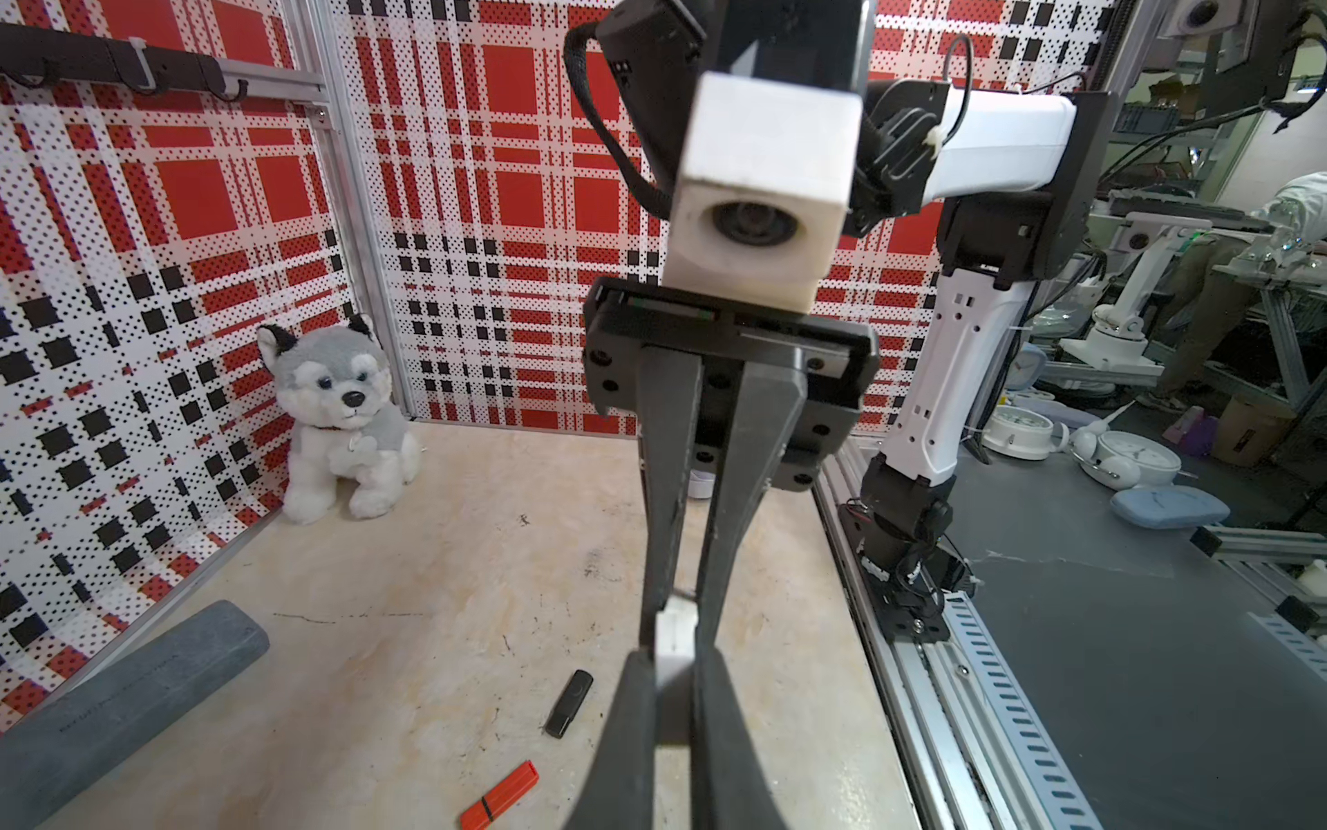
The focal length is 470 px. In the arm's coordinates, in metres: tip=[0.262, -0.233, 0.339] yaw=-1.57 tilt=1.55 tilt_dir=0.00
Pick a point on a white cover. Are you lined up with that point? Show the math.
White cover: pixel (675, 640)
Where the gripper would land if lowered vertically: (671, 673)
Offset right in the image ≈ 0.000 m
Offset up in the image ≈ 0.002 m
Image right, in the arm's axes = (cos(yaw), sin(yaw)) = (cos(-1.57), sin(-1.57)) = (0.001, -1.000)
Image up, in the arm's axes = (-sin(yaw), cos(yaw)) = (1.000, 0.001)
Move = offset right × image right + offset up × image up = 0.000 × (0.001, -1.000) + 0.002 × (1.000, 0.001) = (0.002, 0.000) m
Target = tip + move = (0.262, -0.233) + (0.002, 0.000) = (0.264, -0.233) m
Distance to move = √(0.002² + 0.000²) = 0.002 m
Lined up (within 0.02 m)? 0.002 < 0.02, so yes
